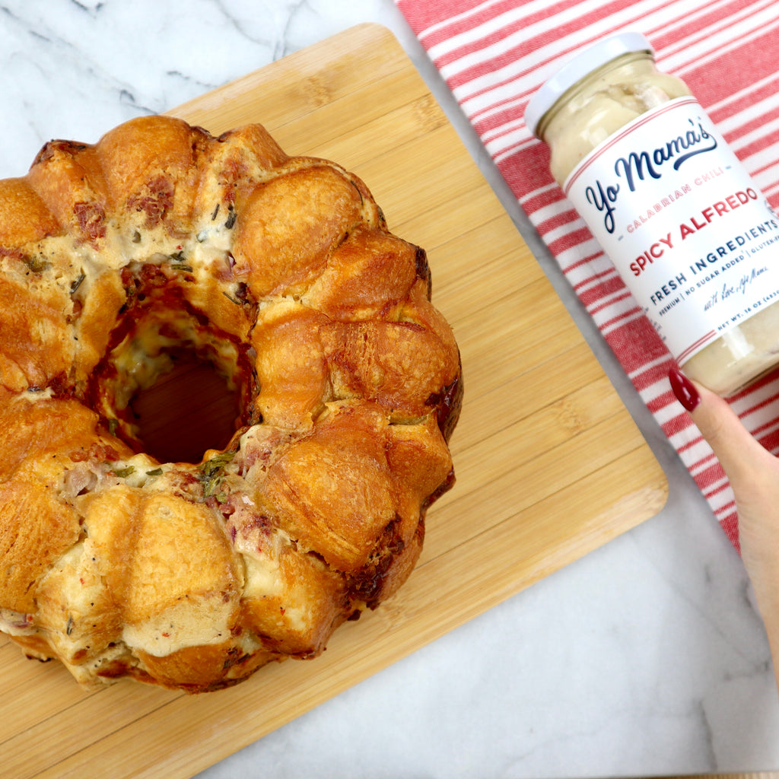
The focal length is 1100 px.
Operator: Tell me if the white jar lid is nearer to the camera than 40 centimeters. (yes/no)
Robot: No.
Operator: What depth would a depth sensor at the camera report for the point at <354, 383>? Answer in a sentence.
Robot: The z-distance from the camera to the point at <354, 383> is 48.0 centimeters.
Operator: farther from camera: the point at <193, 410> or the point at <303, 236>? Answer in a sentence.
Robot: When the point at <193, 410> and the point at <303, 236> are compared by camera distance, the farther is the point at <193, 410>.
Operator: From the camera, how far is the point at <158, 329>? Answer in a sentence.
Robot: The range from the camera to the point at <158, 329> is 52.8 centimeters.
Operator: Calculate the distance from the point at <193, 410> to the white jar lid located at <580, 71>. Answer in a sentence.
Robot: As the crow flies, the point at <193, 410> to the white jar lid located at <580, 71> is 25.3 centimeters.
